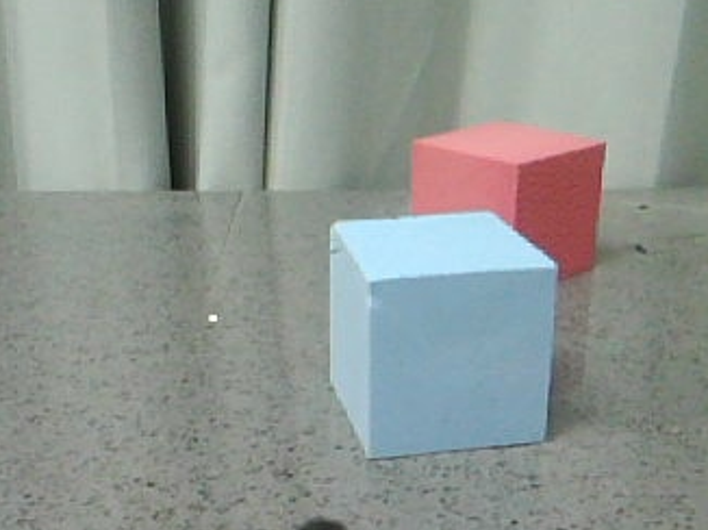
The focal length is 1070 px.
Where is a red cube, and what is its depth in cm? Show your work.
Location: (511, 190)
Endpoints: (412, 175), (599, 211)
Apparent span = √((599 − 412)² + (211 − 175)²) = 190 px
Actual span ≈ 8.6 cm
Distance = focal length × actual span ÷ apparent span = 1070 × 8.6 ÷ 190 = 48.4 cm
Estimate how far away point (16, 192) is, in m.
0.638
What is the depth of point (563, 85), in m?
0.622
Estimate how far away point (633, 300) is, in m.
0.458
